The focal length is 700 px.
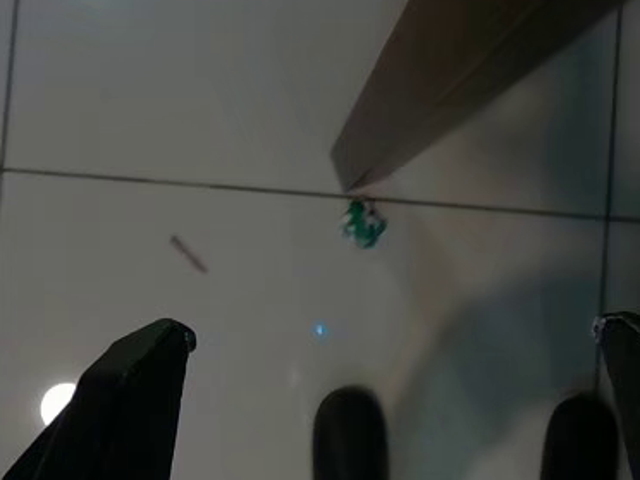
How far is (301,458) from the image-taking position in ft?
2.19

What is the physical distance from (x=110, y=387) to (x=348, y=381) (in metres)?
0.60

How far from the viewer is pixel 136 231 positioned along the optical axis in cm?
65.8

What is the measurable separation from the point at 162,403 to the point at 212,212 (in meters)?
0.57

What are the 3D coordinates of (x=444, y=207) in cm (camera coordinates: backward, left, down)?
(-67.6, -12.0, -3.1)

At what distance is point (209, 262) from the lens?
66.3cm

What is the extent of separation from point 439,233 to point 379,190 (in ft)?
0.24

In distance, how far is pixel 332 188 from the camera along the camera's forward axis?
0.67m

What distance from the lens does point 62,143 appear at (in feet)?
2.13

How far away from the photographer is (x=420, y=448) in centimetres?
67.5

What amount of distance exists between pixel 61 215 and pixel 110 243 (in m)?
0.05

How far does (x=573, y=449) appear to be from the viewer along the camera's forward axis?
2.166ft

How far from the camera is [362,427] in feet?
2.11

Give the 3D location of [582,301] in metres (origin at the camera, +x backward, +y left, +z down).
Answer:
(-0.697, -0.263, 0.062)

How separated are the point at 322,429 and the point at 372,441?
49 millimetres

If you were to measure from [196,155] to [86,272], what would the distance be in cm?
15.2

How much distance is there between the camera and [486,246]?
0.68 meters

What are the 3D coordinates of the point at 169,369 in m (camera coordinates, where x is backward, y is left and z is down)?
(-0.103, 0.022, 0.019)
